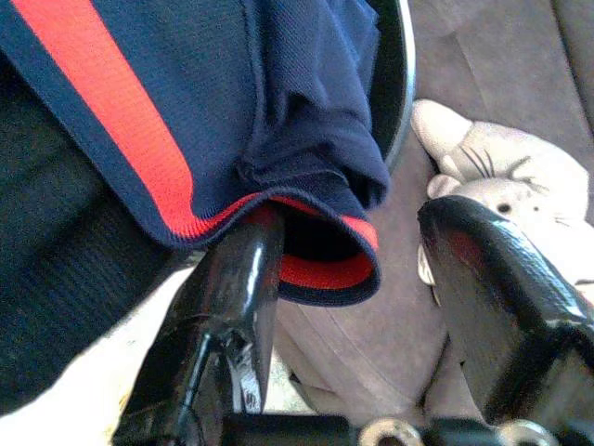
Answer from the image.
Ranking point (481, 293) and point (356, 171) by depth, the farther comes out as point (356, 171).
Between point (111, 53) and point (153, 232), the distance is 3.7 centimeters.
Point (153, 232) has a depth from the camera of 8.1 centimeters.
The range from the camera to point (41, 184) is 7.2 centimeters.
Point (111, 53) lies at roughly 7.5 centimeters from the camera.
